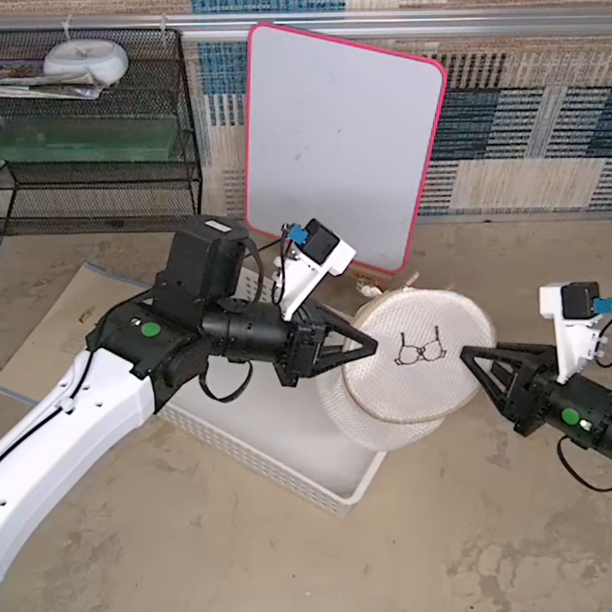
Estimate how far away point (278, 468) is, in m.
0.866
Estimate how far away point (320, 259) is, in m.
0.633
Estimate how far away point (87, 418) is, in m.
0.499
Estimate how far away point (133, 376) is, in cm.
52.5
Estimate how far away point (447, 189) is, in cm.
122.9
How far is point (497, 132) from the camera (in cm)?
113.9
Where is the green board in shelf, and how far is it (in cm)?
(12, 140), 100.5 cm
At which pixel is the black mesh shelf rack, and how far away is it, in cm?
(63, 137), 99.8 cm
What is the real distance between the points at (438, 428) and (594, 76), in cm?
62.7
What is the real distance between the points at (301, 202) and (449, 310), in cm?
50.1
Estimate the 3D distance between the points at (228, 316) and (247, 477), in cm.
37.8
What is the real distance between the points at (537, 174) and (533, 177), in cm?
0.9
